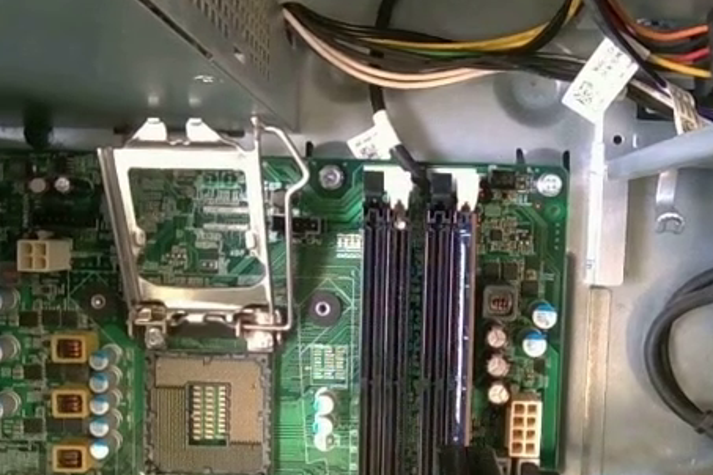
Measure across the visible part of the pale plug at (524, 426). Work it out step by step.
Actual span ≈ 2.2 cm
Edge pixels: (524, 393), (524, 461)
Span in pixels = 461 − 393 = 68 px
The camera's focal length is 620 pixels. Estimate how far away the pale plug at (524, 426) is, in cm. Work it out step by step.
Depth = focal length × actual span / span in pixels = 620 × 2.2 / 68 = 20.1 cm
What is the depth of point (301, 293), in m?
0.21
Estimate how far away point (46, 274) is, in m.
0.20
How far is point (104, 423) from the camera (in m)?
0.20
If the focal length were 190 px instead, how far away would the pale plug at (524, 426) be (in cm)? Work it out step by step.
Depth = focal length × actual span / span in pixels = 190 × 2.2 / 68 = 6.1 cm
